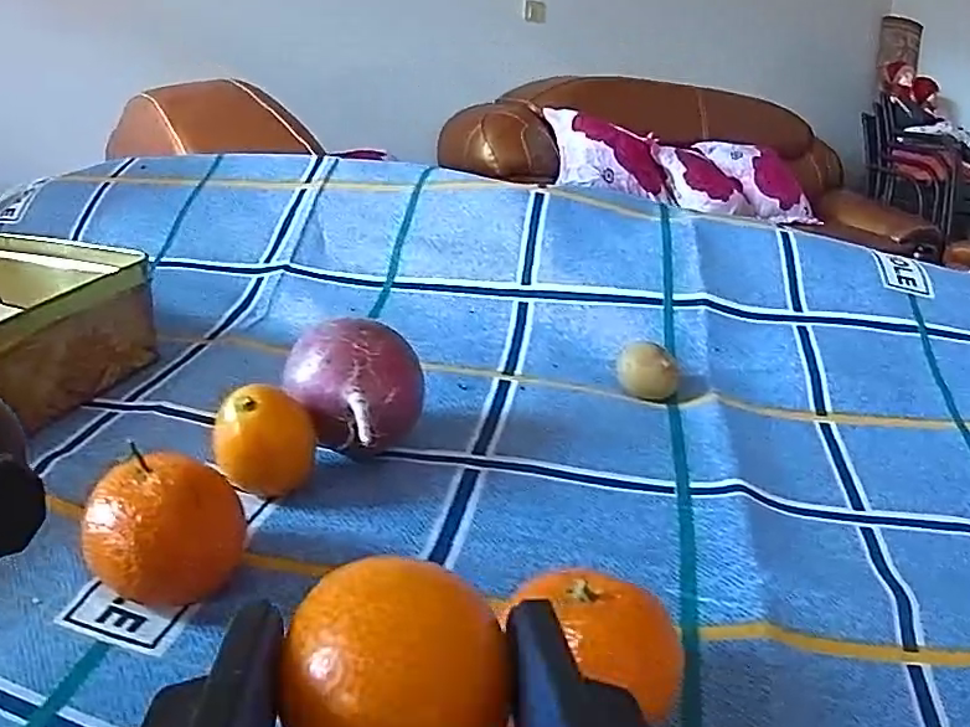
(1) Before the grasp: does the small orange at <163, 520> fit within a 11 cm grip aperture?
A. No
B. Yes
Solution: B
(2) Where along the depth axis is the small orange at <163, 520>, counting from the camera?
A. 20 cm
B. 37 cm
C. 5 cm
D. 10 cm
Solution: A
